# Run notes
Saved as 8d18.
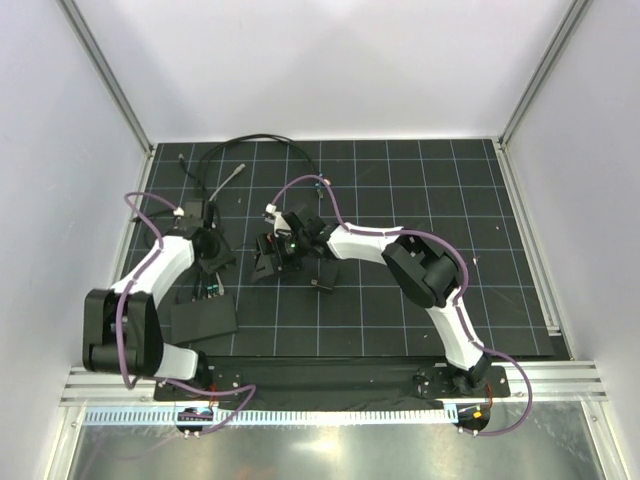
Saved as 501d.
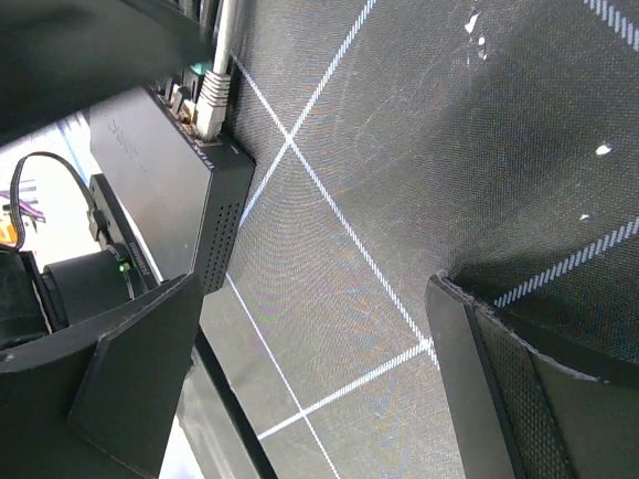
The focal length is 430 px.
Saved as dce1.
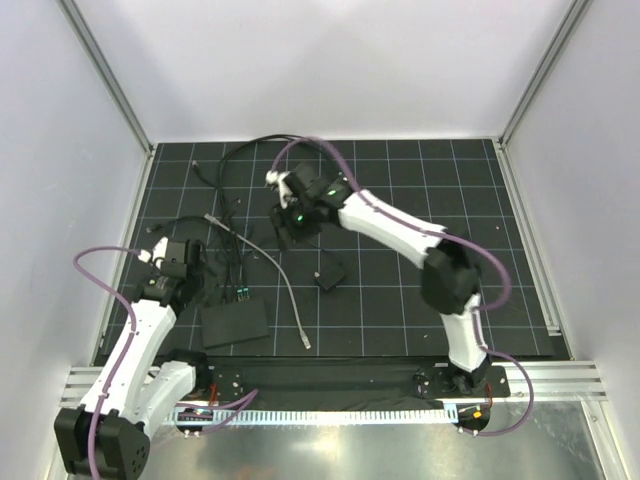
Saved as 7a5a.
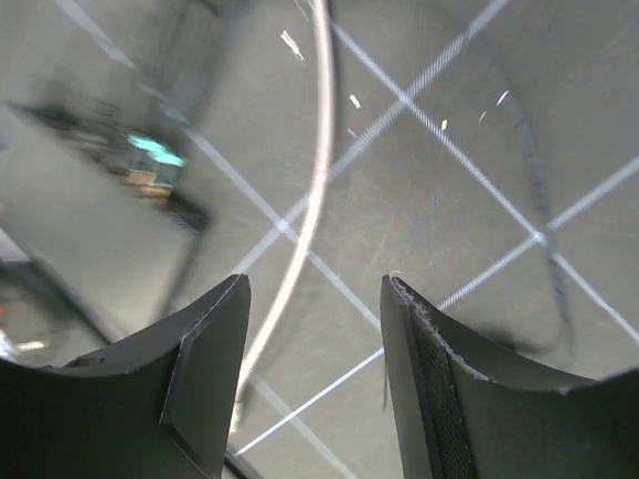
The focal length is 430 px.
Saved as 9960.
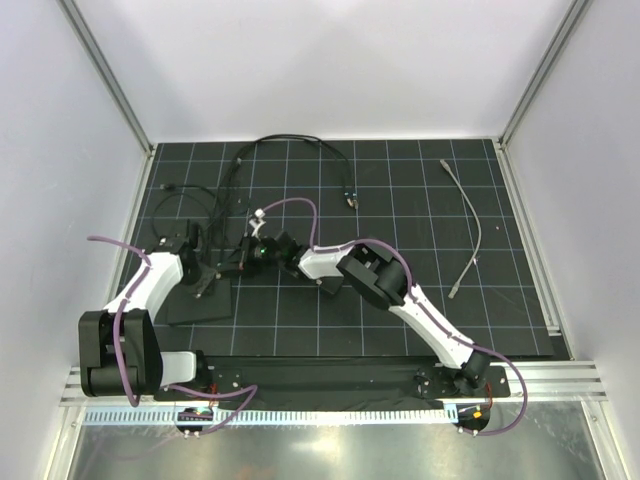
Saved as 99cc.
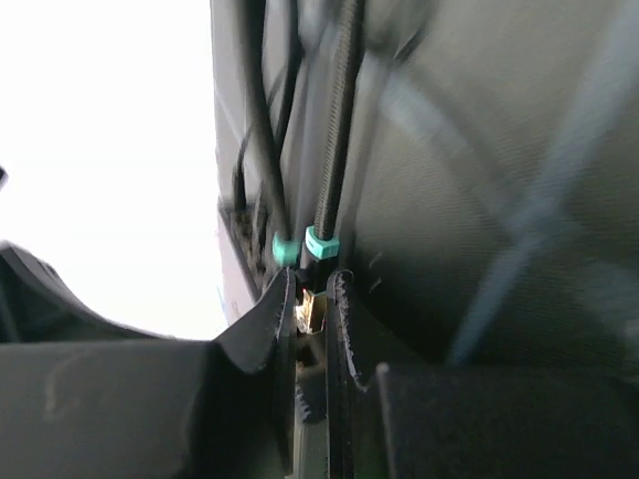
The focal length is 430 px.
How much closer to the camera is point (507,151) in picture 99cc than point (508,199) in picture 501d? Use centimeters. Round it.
5
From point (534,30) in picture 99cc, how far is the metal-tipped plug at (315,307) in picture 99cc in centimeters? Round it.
11
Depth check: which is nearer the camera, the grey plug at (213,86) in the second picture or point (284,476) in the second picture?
grey plug at (213,86) in the second picture
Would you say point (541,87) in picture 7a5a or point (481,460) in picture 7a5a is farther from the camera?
point (541,87) in picture 7a5a
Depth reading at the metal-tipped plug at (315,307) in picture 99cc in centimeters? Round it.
15
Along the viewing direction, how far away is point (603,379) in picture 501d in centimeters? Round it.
6
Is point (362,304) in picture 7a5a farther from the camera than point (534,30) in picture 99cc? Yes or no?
Yes.
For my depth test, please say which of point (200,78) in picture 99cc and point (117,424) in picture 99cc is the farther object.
point (200,78) in picture 99cc
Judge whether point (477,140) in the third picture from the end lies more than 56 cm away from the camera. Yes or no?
No.
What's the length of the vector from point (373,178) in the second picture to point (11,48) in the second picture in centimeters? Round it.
11
